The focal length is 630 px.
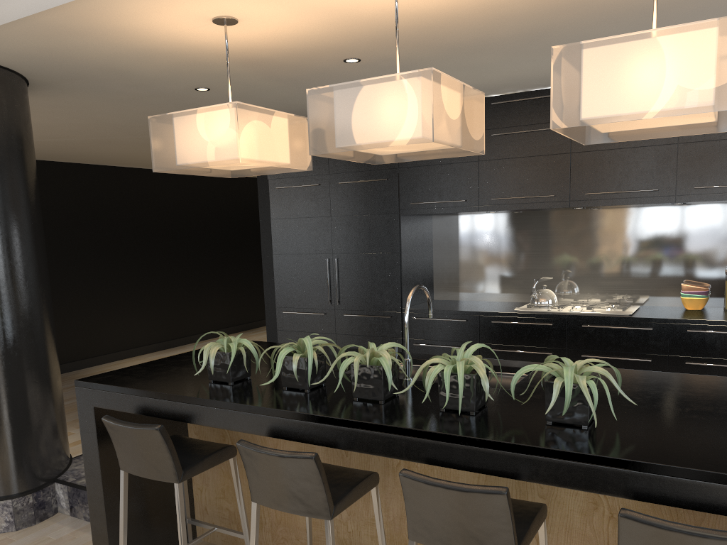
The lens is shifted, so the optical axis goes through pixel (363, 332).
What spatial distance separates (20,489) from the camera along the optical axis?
3820 millimetres

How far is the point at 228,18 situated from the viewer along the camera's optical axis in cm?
291

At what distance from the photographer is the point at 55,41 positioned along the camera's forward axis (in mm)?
3181

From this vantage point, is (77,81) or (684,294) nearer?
(77,81)

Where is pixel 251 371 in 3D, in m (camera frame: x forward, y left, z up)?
(3.09, 0.55, -0.19)

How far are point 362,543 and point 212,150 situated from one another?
6.44 feet

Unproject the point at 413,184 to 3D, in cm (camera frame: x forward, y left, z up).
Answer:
(533, -43, 126)

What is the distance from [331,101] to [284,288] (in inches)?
152

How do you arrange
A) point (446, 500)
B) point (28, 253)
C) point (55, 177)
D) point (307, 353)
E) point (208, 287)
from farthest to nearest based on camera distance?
point (208, 287), point (55, 177), point (28, 253), point (307, 353), point (446, 500)

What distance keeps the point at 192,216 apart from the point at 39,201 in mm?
6197

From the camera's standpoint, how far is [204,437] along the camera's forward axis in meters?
3.47

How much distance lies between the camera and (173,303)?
388 inches

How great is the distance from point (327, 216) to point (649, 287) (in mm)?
2865

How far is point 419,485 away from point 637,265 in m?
3.94

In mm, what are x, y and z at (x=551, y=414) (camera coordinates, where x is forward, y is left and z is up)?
(2123, -638, -279)

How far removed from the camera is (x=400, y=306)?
18.3 feet

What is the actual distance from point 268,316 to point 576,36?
12.9 feet

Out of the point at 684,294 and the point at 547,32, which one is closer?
the point at 547,32

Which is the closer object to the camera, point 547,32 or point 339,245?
point 547,32

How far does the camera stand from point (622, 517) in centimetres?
171

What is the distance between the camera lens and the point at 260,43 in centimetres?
334

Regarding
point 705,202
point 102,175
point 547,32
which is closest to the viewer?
point 547,32

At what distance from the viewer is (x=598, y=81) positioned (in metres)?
1.94
